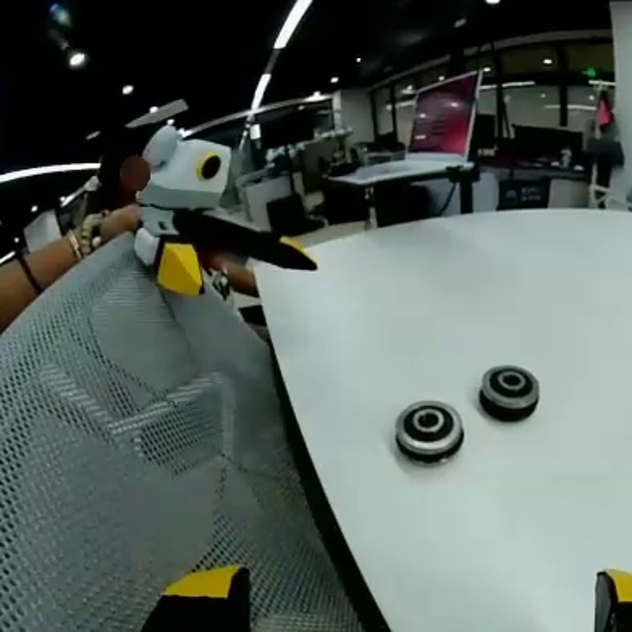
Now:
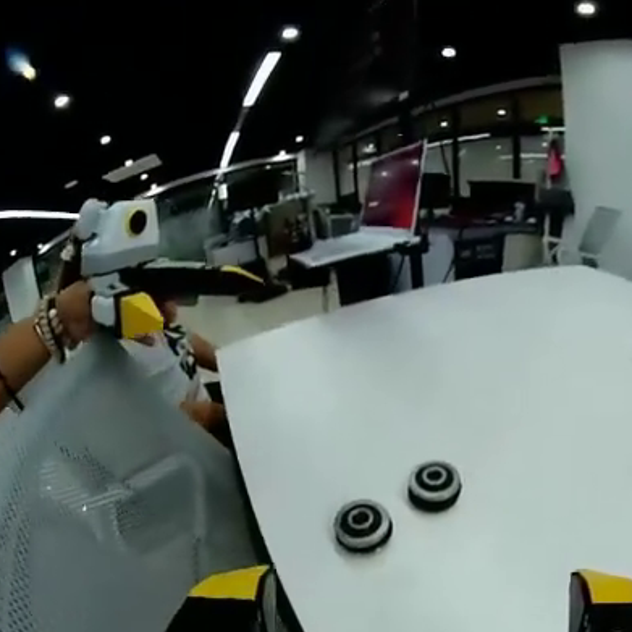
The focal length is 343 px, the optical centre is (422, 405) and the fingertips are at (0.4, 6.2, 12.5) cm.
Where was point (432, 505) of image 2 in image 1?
[507, 413]
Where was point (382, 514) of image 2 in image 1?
[453, 418]
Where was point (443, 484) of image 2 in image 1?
[521, 390]
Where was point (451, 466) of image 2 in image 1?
[529, 373]
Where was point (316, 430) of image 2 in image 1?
[370, 334]
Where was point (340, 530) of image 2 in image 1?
[403, 433]
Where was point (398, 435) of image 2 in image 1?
[463, 341]
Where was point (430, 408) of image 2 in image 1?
[497, 318]
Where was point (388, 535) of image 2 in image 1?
[458, 442]
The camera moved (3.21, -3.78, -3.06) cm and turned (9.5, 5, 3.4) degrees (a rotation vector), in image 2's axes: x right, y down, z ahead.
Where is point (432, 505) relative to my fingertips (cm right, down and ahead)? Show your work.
Same point in image 1: (507, 413)
Lens distortion: small
Without the rotation = (507, 413) rotated by (-9.5, -5, -3.4) degrees = (479, 466)
Shift in x = 479 - 432 = 47 px
Pixels from centre = 479 - 422 = 57 px
Depth = (focal length * move right - pixels from centre * move ahead) / shift = (343 * 3.21 - 57 * (-3.06)) / 47 = (1101.03 - (-174.42)) / 47 = 1275.45 / 47 = 27.1 cm
Right of the camera ~ 0.8 cm
Down from the camera ~ 8.1 cm
Offset = (right, down, depth) - fingertips = (0.8, 8.1, 27.1) - (0.4, 6.2, 12.5) = (0.4, 1.9, 14.6) cm
If I closed now, would that point be between the fingertips? no
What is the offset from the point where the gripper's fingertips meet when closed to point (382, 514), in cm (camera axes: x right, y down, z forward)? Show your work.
Same point in image 1: (453, 418)
Lens distortion: small
Without the rotation = (453, 418) rotated by (-9.5, -5, -3.4) degrees = (426, 475)
Shift in x = 426 - 382 = 44 px
Pixels from centre = 426 - 422 = 4 px
Depth = (focal length * move right - pixels from centre * move ahead) / shift = (343 * 3.21 - 4 * (-3.06)) / 44 = (1101.03 - (-12.24)) / 44 = 1113.27 / 44 = 25.3 cm
Right of the camera ~ -3.1 cm
Down from the camera ~ 8.4 cm
Offset = (right, down, depth) - fingertips = (-3.1, 8.4, 25.3) - (0.4, 6.2, 12.5) = (-3.5, 2.2, 12.8) cm
If I closed now, would that point be between the fingertips? no
